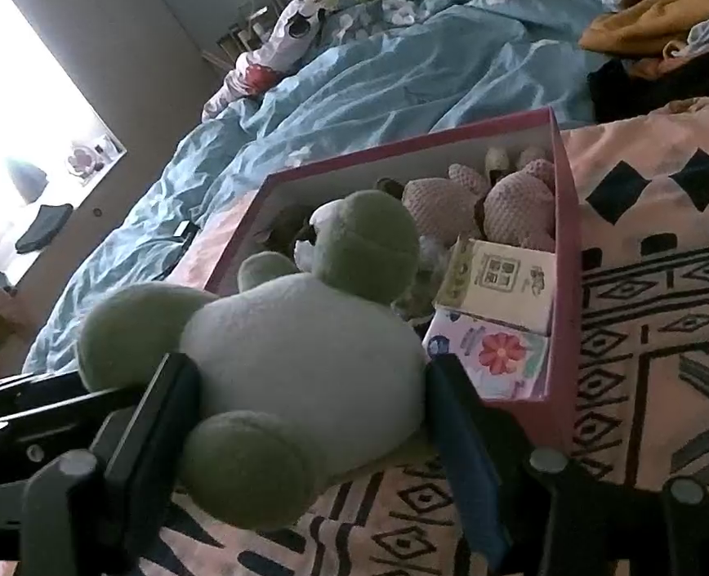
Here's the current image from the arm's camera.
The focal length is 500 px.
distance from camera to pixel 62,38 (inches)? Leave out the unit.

74.9

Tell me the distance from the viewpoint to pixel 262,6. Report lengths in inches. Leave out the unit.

84.1

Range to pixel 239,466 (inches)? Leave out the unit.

3.6

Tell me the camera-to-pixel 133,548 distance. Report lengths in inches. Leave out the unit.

2.6

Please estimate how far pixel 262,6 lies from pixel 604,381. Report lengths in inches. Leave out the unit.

94.2

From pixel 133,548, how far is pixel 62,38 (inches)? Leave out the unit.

101.8

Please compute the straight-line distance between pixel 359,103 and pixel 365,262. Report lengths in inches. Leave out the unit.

30.5

